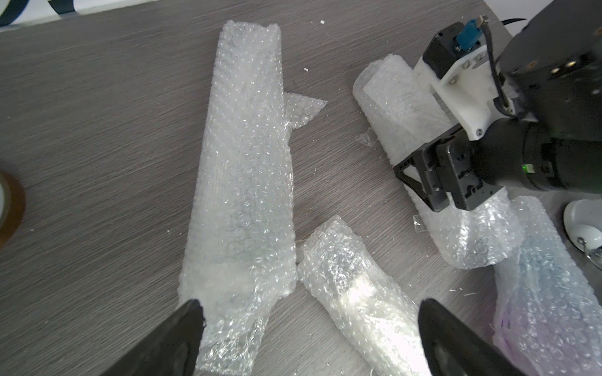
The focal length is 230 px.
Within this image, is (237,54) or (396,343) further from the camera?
(237,54)

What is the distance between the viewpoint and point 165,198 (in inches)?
10.16

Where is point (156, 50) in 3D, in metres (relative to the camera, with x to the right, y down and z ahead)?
(-0.194, -0.172, 0.307)

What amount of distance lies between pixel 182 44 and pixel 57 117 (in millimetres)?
166

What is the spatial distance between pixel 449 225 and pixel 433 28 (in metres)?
0.373

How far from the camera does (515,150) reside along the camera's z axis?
16.3 centimetres

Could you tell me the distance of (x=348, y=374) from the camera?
244 millimetres

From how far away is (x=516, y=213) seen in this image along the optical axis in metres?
0.275

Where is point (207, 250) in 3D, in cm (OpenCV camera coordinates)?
(-6.9, 4.4, 17.0)

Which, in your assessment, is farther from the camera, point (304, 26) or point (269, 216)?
point (304, 26)

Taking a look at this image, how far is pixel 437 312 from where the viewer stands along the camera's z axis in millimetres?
83

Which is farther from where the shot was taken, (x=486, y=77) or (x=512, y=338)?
(x=512, y=338)

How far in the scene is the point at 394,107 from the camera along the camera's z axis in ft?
0.908

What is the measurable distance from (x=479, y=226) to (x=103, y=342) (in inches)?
15.67

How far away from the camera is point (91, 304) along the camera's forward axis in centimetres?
22.1

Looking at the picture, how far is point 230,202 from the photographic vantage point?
0.181 meters

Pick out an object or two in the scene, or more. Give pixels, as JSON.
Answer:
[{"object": "white alarm clock", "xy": [596, 219]}]

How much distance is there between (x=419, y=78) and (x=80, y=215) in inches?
14.23
